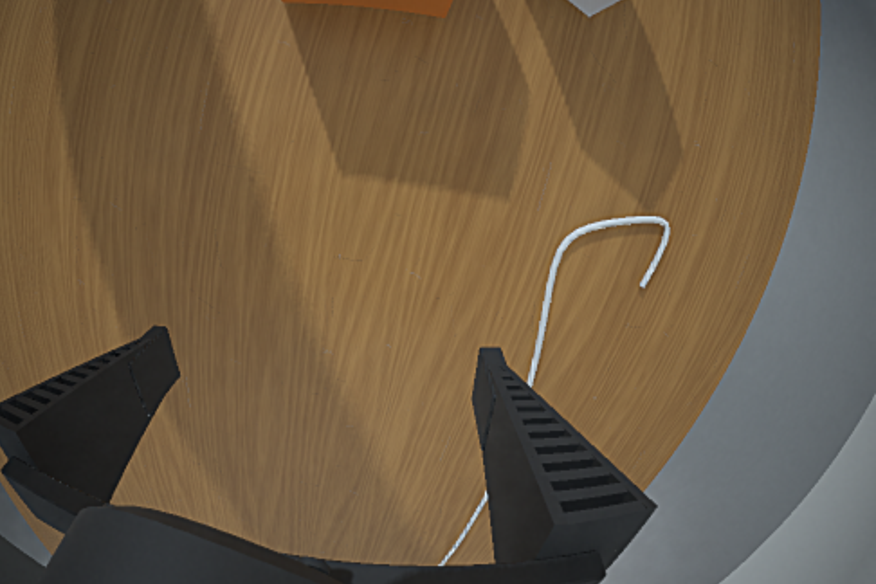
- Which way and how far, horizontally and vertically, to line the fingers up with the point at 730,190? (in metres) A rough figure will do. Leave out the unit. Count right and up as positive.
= +0.21, +0.05
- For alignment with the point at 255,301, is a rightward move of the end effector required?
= no
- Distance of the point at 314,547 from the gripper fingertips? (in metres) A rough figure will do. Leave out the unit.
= 0.24
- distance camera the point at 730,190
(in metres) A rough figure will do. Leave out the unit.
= 0.16
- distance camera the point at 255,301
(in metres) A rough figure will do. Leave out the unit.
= 0.17
